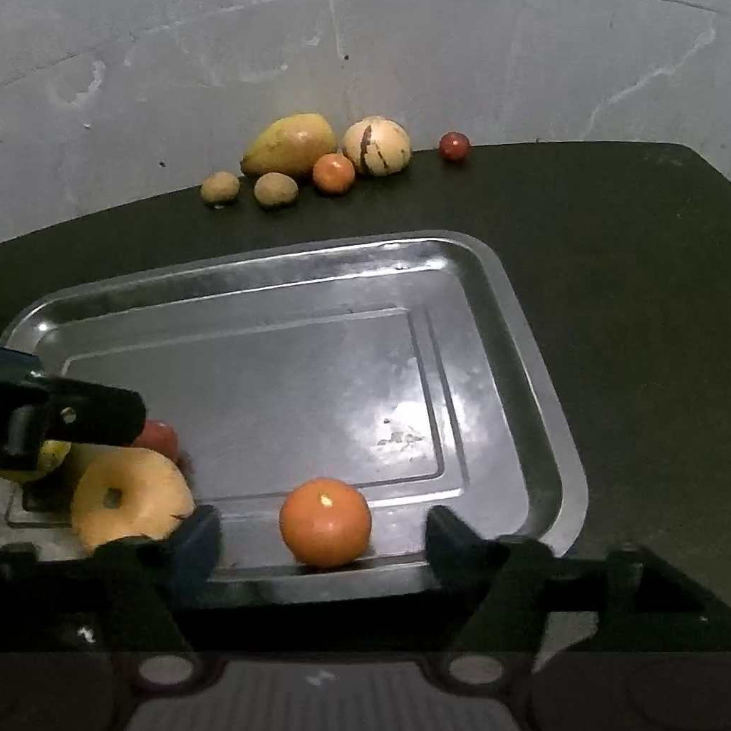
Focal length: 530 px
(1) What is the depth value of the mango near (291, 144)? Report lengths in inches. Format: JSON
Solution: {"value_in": 13.3}
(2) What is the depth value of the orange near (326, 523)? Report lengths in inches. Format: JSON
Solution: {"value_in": 6.3}
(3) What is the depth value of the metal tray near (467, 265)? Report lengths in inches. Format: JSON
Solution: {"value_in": 10.6}
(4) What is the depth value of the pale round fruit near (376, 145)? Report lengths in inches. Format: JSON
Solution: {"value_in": 13.2}
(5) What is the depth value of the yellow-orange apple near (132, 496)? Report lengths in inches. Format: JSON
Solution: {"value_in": 6.7}
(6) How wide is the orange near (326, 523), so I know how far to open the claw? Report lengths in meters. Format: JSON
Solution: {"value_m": 0.030}
